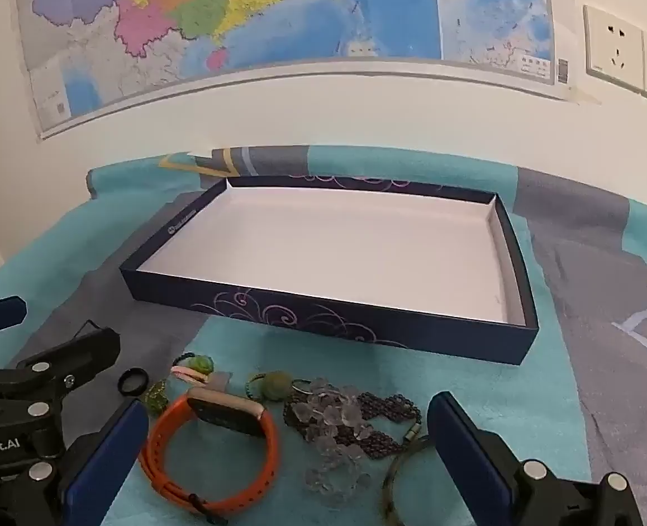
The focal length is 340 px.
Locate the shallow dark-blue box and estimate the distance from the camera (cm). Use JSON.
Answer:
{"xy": [340, 317], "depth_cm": 19.1}

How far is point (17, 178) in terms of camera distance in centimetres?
62.5

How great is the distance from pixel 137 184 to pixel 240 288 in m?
0.414

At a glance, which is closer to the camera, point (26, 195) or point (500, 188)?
point (500, 188)

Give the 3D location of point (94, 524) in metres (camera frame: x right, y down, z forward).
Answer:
(-0.054, 0.062, 0.050)

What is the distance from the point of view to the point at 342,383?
7.09 inches

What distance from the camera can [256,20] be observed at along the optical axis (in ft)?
1.129

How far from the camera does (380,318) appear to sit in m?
0.182

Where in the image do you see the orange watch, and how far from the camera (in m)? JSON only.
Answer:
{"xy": [210, 456], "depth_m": 0.146}

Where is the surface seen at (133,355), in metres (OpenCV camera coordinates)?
(-0.131, 0.062, 0.205)

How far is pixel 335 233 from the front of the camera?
30.6cm

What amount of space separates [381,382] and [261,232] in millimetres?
185

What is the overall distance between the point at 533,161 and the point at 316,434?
38.3cm

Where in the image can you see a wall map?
(284, 1)

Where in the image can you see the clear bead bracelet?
[332, 442]

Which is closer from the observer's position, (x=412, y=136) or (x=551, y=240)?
(x=551, y=240)

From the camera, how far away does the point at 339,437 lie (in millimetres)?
151

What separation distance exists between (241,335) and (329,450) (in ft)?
0.309

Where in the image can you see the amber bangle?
[429,498]

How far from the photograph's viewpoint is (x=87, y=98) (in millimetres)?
456

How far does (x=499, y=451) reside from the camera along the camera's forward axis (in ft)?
0.239

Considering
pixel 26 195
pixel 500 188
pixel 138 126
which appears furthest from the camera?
pixel 26 195
